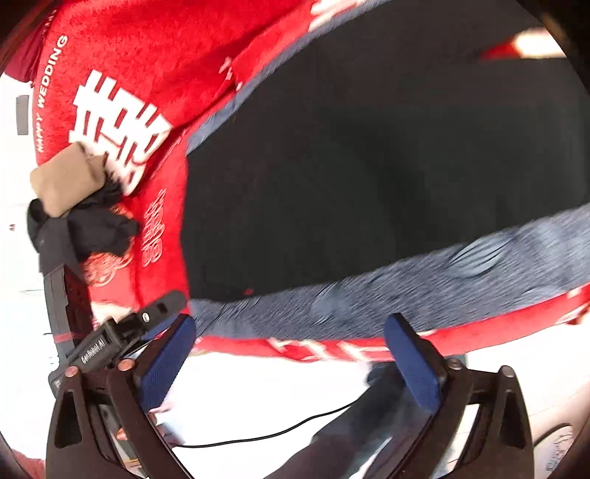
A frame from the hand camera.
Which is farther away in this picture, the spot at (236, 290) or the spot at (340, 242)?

spot at (236, 290)

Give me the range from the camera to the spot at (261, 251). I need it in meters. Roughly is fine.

0.22

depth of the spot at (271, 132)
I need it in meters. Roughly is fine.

0.22

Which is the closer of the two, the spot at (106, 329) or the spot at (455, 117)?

spot at (455, 117)

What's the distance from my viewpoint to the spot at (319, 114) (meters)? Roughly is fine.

0.18

